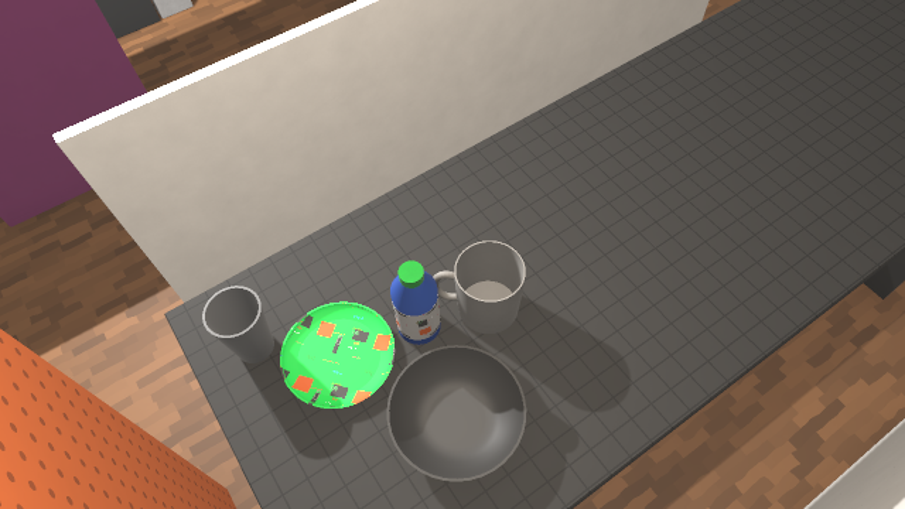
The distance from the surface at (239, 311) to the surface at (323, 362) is 13 centimeters.
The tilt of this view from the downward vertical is 32 deg.
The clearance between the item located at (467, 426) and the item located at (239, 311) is 17 centimeters.
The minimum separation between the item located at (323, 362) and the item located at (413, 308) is 1 centimeter.
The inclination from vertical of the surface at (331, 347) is 90 deg.
